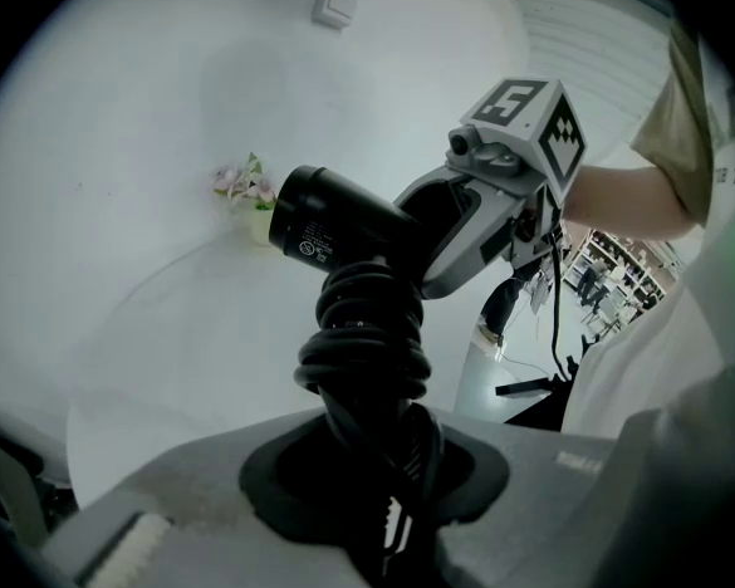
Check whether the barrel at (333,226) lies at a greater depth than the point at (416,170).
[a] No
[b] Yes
a
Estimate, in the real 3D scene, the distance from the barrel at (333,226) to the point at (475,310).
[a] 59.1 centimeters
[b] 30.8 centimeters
b
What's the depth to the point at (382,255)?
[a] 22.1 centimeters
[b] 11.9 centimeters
b
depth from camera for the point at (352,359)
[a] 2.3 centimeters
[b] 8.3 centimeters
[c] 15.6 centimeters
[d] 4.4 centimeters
b
